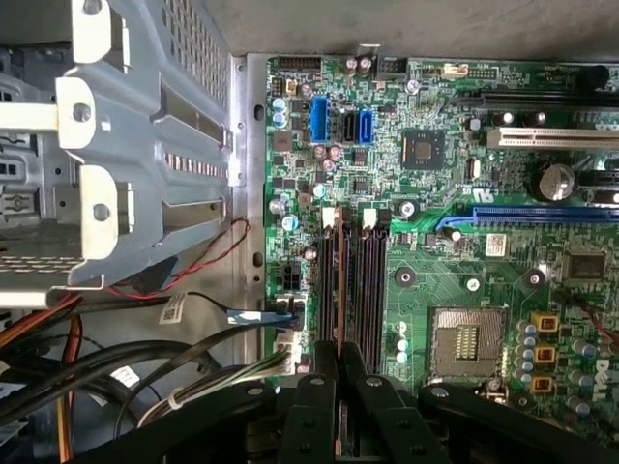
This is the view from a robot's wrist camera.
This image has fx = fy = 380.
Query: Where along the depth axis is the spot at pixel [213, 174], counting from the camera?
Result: 17.6 cm, roughly.
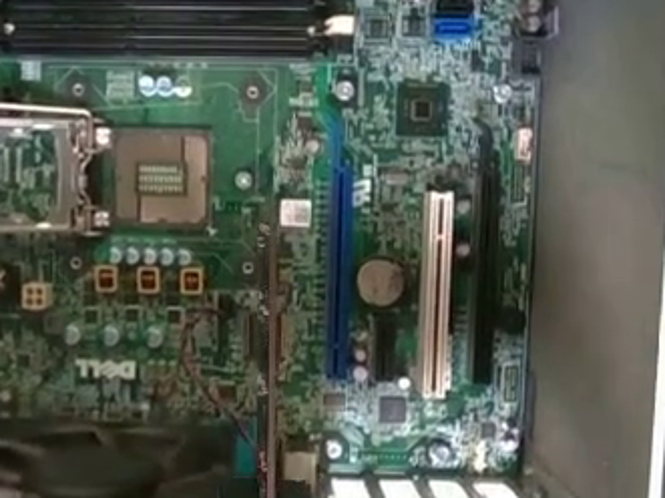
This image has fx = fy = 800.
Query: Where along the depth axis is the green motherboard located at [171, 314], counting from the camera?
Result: 34.1 cm, roughly.
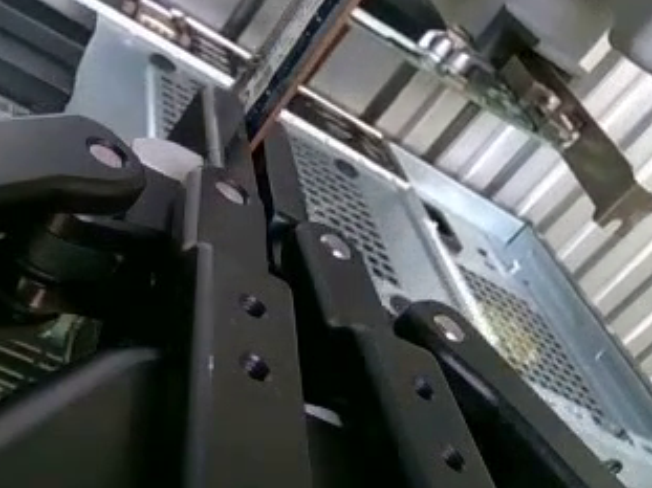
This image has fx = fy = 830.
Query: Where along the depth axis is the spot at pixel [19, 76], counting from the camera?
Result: 18.7 cm, roughly.
